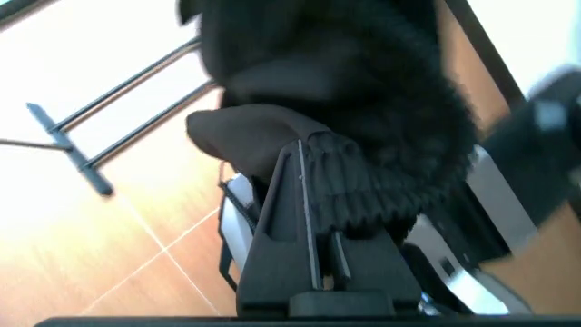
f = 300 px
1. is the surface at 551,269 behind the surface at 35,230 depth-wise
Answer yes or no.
Yes
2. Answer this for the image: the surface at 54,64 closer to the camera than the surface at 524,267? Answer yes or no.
Yes
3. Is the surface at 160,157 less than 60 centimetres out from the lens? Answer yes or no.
No
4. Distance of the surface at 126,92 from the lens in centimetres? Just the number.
109.4
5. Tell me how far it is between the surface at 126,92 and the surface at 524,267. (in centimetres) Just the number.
196.6
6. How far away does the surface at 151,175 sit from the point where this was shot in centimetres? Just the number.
109.8
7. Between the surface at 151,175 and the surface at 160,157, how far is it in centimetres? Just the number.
7.5
